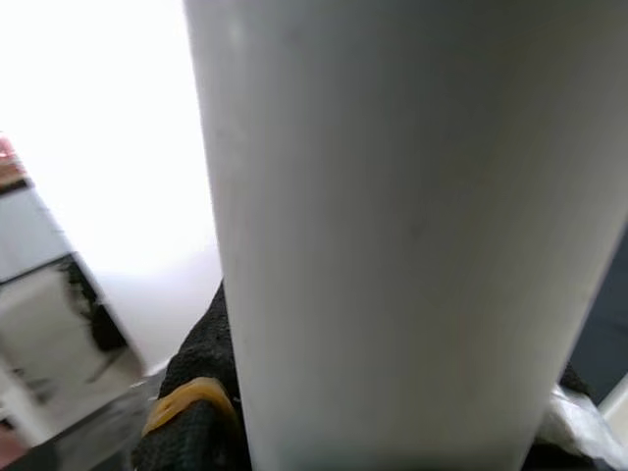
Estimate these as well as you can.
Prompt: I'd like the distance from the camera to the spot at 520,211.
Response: 0.048 m

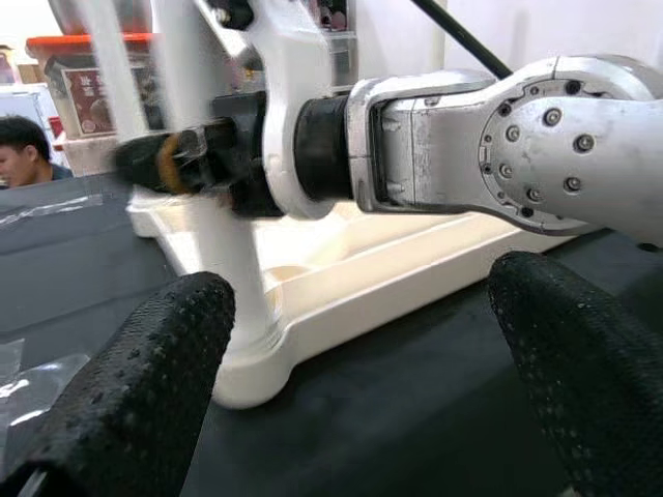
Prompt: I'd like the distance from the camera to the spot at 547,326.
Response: 0.079 m

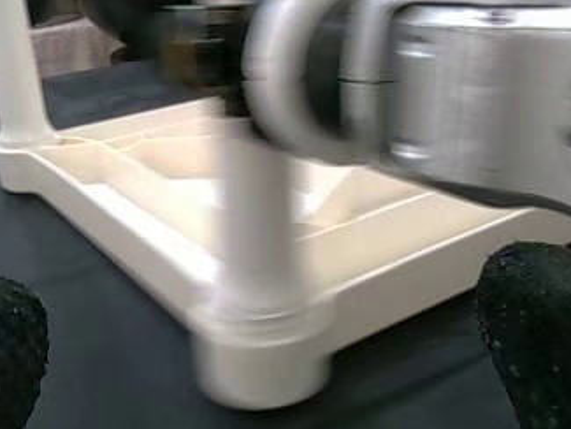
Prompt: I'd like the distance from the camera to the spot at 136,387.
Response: 0.306 m

